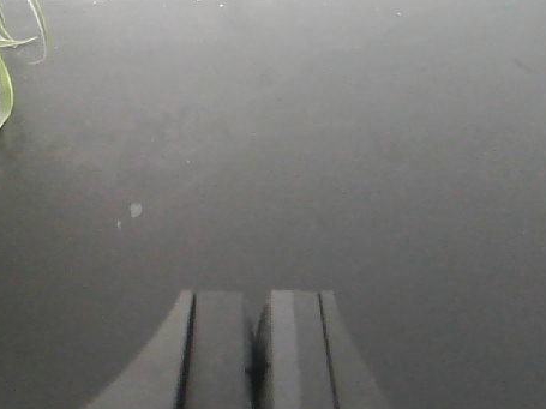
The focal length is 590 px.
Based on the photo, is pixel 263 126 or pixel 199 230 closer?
pixel 199 230

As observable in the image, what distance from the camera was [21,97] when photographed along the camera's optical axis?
0.544m

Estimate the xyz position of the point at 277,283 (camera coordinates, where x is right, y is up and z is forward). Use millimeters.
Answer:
(3, -44, 331)

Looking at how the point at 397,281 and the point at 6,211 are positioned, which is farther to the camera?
the point at 6,211

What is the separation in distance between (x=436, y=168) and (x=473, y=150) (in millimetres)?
38

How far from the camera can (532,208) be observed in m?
0.375

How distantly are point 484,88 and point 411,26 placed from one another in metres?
0.166

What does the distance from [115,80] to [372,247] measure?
336 mm

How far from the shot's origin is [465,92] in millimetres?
509

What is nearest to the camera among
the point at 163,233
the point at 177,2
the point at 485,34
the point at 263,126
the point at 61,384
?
the point at 61,384

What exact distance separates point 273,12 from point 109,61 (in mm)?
213

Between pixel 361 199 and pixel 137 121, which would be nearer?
pixel 361 199

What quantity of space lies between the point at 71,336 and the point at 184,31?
45.2 centimetres

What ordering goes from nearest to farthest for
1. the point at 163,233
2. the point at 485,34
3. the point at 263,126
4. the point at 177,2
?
1. the point at 163,233
2. the point at 263,126
3. the point at 485,34
4. the point at 177,2

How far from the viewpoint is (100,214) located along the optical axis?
393mm

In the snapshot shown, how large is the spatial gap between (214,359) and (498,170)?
35.9 centimetres

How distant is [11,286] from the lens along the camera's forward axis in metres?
0.337

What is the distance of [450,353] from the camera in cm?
28.5

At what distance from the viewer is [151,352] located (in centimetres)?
9.6

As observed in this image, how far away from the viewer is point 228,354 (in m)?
0.098

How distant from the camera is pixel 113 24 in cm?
69.5

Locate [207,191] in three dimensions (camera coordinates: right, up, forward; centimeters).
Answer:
(-4.6, 0.9, 41.0)

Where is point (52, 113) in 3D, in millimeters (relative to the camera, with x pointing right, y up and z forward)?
(-194, 80, 517)
